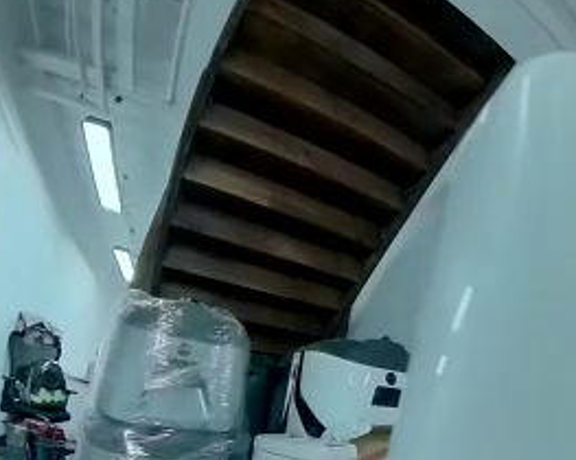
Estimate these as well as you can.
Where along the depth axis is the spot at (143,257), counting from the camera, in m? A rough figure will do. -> 2.2 m
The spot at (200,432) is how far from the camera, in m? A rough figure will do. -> 1.0 m
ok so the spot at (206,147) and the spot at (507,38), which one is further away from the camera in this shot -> the spot at (206,147)
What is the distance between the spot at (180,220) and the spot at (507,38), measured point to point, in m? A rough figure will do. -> 1.9 m
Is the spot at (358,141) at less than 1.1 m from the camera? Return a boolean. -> false
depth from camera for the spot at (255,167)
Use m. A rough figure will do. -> 1.9 m
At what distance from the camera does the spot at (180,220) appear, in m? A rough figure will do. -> 2.0 m
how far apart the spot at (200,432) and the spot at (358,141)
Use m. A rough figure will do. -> 1.5 m
